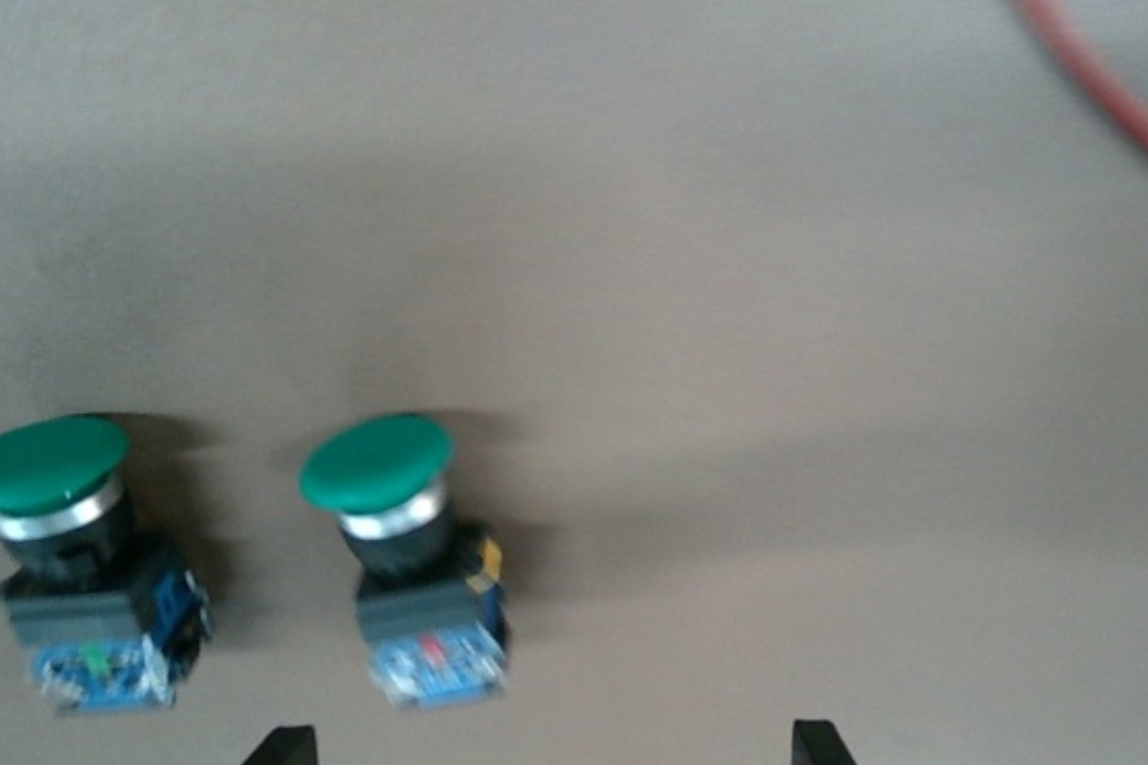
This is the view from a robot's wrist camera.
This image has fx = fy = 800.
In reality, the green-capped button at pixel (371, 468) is 3.8 centimeters wide.
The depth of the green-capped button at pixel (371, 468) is 20.0 centimeters.
